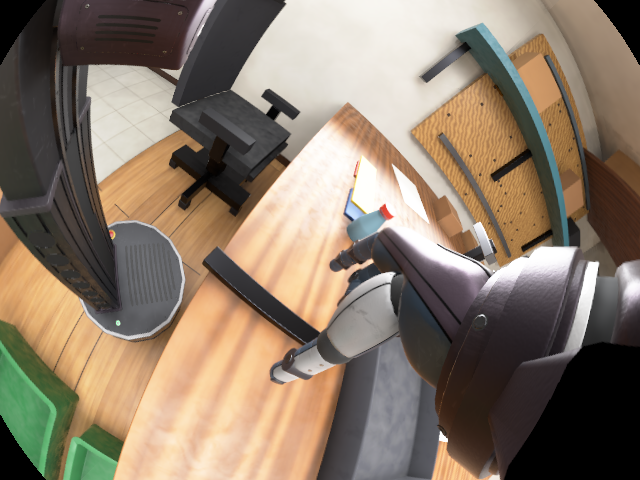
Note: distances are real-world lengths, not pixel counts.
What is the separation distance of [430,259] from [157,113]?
7.033 ft

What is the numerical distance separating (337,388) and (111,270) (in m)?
0.819

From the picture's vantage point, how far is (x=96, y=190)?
36.6cm

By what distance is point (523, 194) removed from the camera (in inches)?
54.91

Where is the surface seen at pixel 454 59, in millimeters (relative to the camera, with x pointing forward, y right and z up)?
(910, 896, 1203)

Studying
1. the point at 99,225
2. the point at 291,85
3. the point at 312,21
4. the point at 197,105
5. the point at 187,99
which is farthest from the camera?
the point at 291,85

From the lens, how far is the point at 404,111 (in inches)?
55.04

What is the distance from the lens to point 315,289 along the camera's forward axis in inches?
16.64

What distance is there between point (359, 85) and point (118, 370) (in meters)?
2.272

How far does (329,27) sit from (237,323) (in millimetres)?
1836

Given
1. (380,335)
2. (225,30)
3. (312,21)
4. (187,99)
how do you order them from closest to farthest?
(380,335), (225,30), (187,99), (312,21)

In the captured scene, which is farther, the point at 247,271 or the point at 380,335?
the point at 247,271

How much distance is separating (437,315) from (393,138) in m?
1.832

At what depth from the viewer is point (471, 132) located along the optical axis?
49.69 inches

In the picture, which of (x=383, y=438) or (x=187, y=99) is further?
(x=187, y=99)

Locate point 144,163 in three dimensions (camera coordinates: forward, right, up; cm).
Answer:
(108.4, -118.2, 51.5)

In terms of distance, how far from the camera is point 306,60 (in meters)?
1.280

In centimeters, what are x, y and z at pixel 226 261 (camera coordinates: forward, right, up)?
(31.4, -14.3, -3.3)

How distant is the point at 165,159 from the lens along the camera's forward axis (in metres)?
1.207

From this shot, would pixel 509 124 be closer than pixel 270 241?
No

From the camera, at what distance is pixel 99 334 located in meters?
0.576

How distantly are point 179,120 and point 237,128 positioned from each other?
0.364 metres

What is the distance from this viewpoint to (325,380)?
33.5 cm
